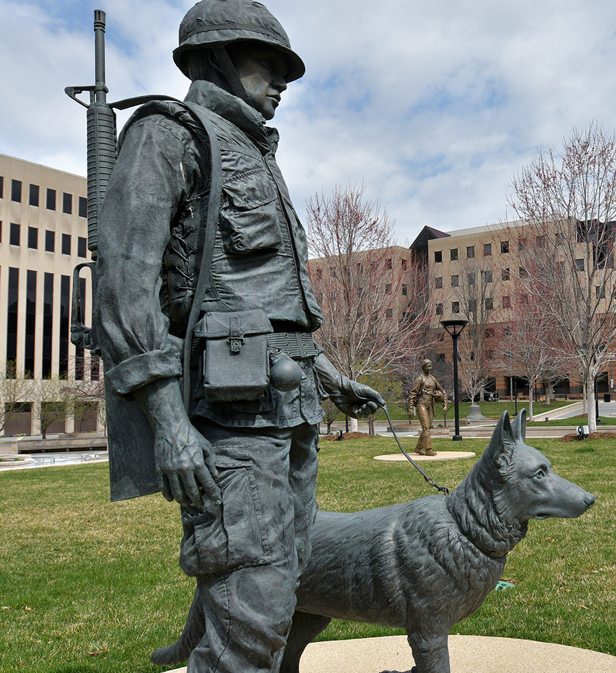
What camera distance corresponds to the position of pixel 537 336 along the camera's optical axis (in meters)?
25.4

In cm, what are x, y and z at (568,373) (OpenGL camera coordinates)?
(1554, -220, -3768)

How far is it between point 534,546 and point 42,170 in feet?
145

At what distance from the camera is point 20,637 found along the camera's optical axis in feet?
16.6

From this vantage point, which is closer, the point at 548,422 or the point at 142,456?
the point at 142,456

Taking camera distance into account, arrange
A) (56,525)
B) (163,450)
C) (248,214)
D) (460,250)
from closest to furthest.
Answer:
(163,450) → (248,214) → (56,525) → (460,250)

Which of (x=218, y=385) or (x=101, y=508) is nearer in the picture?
(x=218, y=385)

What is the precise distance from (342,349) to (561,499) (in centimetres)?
2102

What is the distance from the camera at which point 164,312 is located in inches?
89.3

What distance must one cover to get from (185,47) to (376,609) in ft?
8.63

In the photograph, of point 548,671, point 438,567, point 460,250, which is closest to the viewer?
point 438,567

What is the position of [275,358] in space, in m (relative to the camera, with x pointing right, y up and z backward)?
(-0.11, -0.08, -2.20)

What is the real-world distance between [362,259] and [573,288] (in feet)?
25.4

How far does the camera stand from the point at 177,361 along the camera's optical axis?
6.59ft

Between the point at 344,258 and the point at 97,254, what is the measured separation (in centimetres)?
2217

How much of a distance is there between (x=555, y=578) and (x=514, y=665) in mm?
2646

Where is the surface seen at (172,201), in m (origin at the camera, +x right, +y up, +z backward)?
(-0.47, 0.47, -2.18)

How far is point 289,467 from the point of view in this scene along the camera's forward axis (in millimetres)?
2360

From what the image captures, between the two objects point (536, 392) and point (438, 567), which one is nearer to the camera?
point (438, 567)

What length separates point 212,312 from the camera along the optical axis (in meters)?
2.20

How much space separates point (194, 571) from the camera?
208cm

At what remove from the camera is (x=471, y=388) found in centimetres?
4008

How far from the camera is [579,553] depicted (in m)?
7.06
